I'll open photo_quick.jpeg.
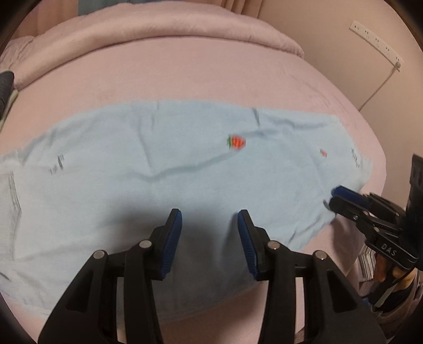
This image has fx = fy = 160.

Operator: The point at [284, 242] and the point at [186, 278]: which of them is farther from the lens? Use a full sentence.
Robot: Of the point at [284, 242] and the point at [186, 278], the more remote from the camera is the point at [284, 242].
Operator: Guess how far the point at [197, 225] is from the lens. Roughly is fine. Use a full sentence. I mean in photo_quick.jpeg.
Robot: The point at [197, 225] sits 12cm from the camera.
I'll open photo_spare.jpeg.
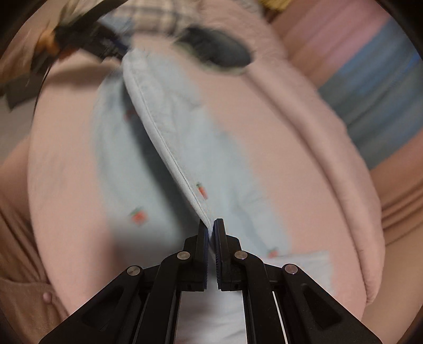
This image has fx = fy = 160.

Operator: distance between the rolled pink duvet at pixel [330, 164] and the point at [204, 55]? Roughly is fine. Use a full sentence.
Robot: From the rolled pink duvet at pixel [330, 164] to the point at [204, 55] it is 57cm.
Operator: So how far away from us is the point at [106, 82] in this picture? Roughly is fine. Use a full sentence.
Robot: Along the camera's viewing axis, the point at [106, 82] is 24cm out.
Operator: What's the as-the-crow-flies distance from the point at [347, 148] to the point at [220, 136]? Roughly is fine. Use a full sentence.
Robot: As the crow flies, the point at [347, 148] to the point at [220, 136] is 98cm.
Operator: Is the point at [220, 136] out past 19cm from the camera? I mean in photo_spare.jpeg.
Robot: Yep.
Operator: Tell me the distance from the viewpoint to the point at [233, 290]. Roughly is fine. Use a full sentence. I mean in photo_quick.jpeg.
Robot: The depth at the point at [233, 290] is 10cm.
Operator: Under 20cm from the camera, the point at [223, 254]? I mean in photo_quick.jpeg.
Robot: Yep.
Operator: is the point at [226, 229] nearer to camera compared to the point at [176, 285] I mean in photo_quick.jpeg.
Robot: Nope.
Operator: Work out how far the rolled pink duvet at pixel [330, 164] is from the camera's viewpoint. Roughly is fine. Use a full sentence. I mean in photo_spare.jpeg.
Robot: The camera is separated from the rolled pink duvet at pixel [330, 164] by 46cm.
